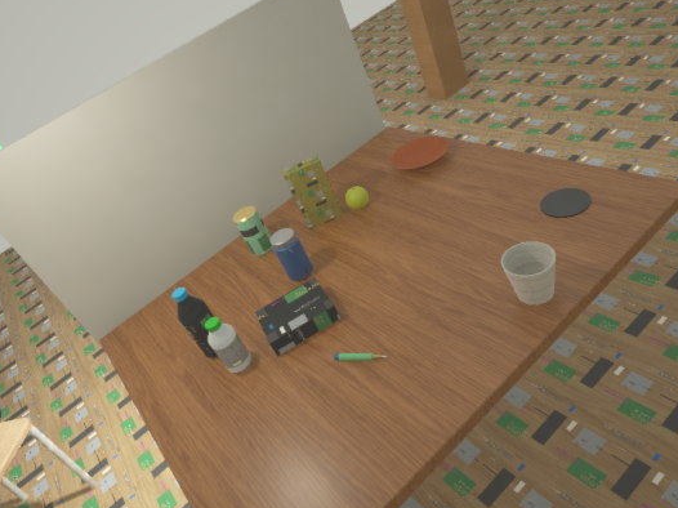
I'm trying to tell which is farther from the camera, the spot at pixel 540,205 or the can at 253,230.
The can at 253,230 is further away.

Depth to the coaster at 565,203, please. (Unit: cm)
Depth: 116 cm.

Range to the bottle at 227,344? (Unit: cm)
109 cm or so.

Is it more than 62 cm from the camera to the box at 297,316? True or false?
true

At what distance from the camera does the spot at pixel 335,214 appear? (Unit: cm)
About 144 cm.

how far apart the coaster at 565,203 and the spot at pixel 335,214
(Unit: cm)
The distance is about 56 cm.

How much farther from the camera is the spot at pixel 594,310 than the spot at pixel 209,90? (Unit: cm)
68 cm more distance.

